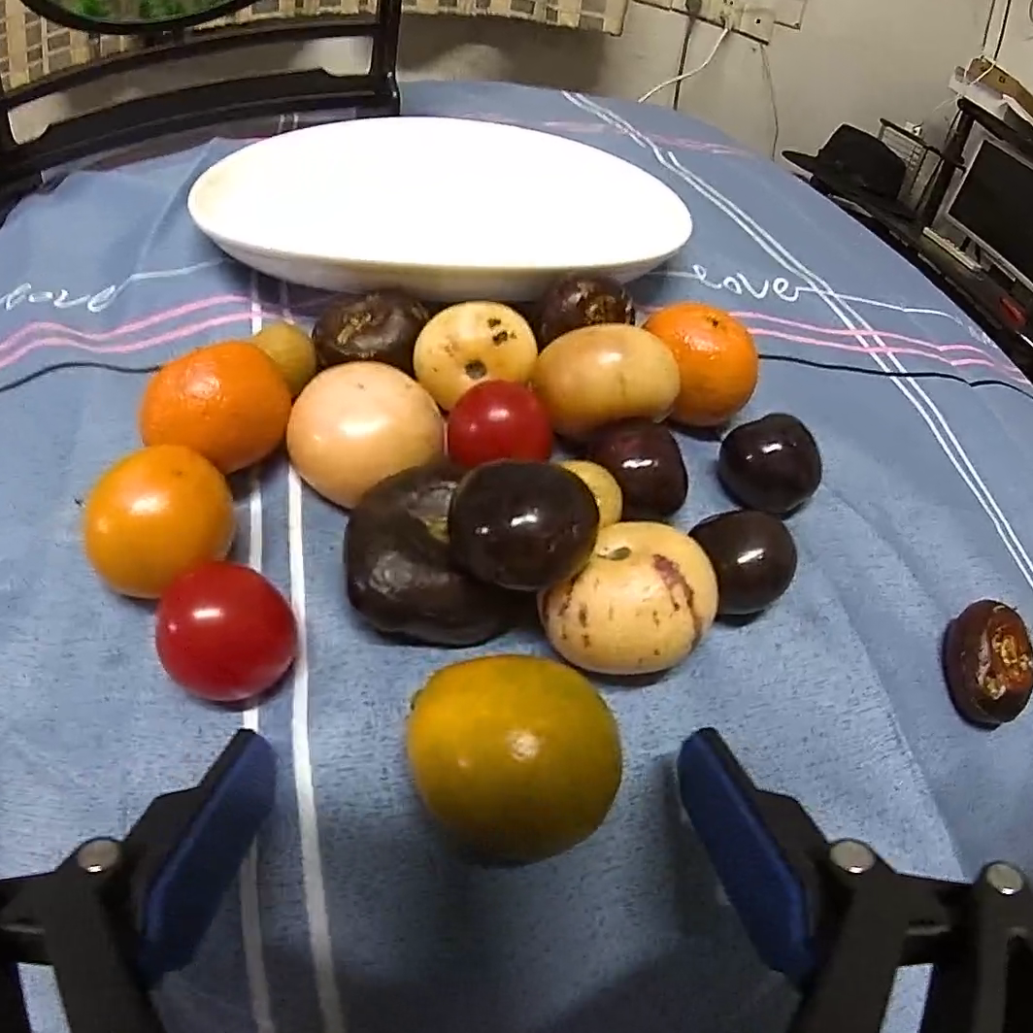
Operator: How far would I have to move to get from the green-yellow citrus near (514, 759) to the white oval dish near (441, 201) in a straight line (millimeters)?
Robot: About 310 mm
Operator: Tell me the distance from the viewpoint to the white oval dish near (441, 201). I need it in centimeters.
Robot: About 29 cm
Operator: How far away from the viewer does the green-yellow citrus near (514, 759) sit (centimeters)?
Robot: About 10 cm
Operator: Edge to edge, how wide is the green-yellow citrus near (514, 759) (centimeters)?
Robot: About 4 cm
